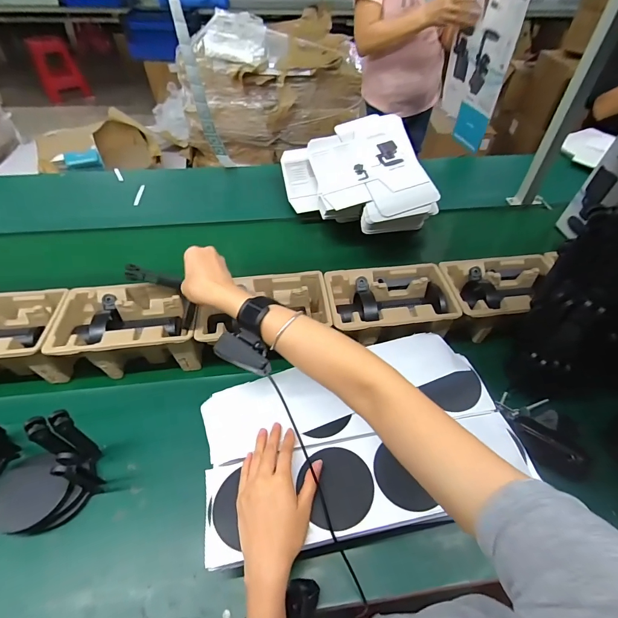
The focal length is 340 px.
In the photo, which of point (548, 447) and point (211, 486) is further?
point (548, 447)

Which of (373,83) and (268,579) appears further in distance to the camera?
(373,83)

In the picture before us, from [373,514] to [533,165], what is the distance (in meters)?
0.999

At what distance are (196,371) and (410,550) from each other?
490mm

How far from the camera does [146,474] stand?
51.2 cm

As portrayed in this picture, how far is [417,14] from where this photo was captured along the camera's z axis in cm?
110.2

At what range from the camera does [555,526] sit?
19.7 centimetres

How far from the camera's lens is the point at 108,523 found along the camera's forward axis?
0.472 meters

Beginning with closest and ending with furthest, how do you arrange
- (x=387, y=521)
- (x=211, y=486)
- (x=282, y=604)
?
(x=282, y=604) < (x=211, y=486) < (x=387, y=521)

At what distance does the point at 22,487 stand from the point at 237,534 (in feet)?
1.056

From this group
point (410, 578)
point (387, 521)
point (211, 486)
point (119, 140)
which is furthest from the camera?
point (119, 140)

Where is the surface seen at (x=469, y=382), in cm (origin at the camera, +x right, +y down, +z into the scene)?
(24.1, 11.2, 49.6)

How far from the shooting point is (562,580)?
0.179 meters

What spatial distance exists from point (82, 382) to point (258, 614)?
49.9cm

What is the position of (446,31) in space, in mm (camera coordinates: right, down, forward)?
(489, -969, 1232)

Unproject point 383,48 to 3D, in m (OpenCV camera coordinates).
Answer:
(0.264, -0.899, 1.226)

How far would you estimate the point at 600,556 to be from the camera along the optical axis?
17.6 cm

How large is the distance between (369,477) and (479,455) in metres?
0.193

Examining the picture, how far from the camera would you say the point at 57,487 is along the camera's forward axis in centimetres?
47.4

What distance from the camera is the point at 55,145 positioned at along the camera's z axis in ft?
6.312

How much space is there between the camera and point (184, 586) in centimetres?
41.5

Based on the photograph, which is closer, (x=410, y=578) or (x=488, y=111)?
(x=410, y=578)

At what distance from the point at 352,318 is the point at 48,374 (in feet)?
1.738
